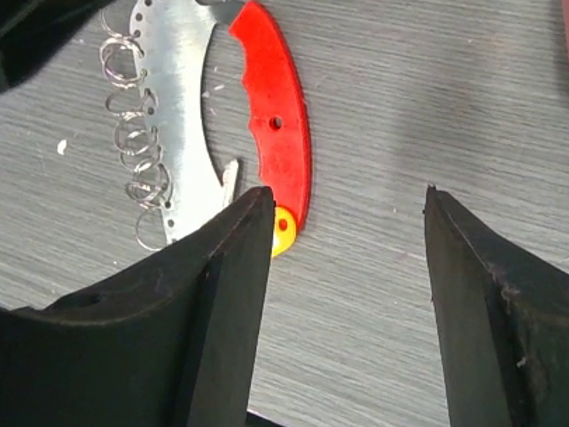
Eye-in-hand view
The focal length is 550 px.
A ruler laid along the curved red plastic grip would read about 111 millimetres.
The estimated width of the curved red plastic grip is 29 millimetres.
